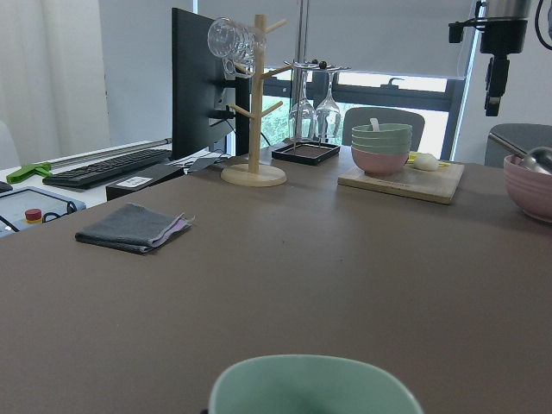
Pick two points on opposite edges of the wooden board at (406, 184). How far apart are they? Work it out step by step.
Physical size ≈ 25.9 cm
Opposite edges: (340, 184), (457, 184)
Apparent size = 457 − 340 = 117 px
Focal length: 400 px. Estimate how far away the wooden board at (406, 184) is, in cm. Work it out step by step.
Depth = focal length × physical size ÷ apparent size = 400 × 25.9 ÷ 117 = 88.5 cm
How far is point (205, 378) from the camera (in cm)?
33.8
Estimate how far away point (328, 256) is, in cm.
56.3
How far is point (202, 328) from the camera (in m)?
0.40
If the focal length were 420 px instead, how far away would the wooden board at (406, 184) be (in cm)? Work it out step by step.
Depth = focal length × physical size ÷ apparent size = 420 × 25.9 ÷ 117 = 93.0 cm
